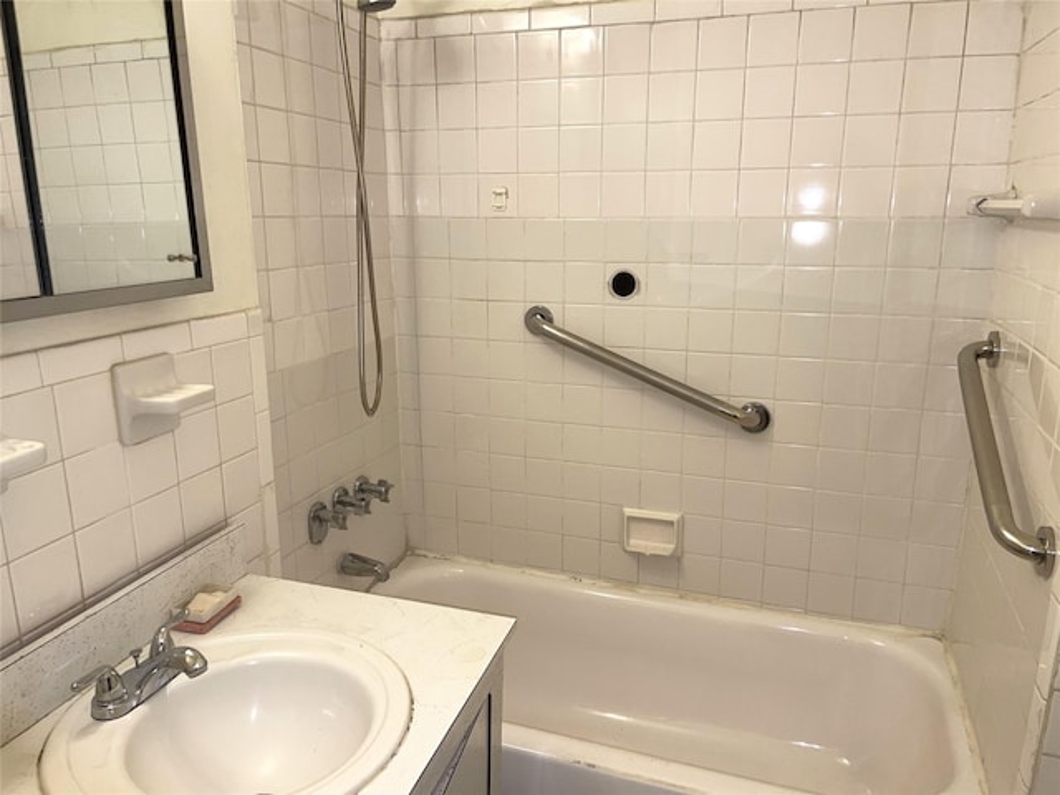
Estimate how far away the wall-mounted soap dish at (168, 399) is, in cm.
104.7
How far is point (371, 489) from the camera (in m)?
1.84
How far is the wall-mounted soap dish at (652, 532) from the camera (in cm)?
196.3
